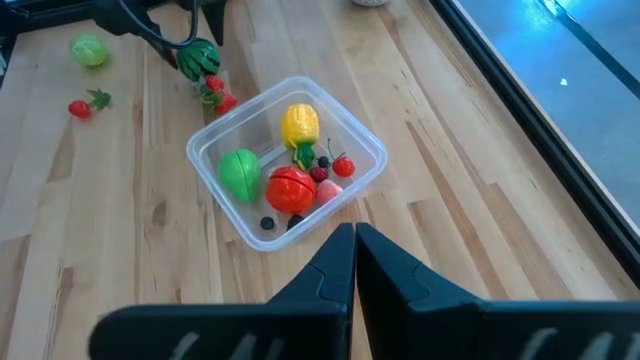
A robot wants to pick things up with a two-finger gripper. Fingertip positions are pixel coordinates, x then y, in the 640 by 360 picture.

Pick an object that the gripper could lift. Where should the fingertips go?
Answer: [[75, 67], [113, 47]]

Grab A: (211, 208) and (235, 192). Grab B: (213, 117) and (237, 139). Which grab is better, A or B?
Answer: B

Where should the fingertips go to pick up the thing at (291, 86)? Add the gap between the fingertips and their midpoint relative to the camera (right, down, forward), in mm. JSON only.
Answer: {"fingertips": [[333, 187], [366, 211]], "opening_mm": 48, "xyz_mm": [29, 21, 381]}

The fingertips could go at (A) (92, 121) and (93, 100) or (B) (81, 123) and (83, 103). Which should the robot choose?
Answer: B

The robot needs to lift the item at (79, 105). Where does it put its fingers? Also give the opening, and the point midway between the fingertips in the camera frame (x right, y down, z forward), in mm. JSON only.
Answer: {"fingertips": [[70, 118], [95, 107]], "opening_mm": 36, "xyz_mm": [-347, -98, 465]}

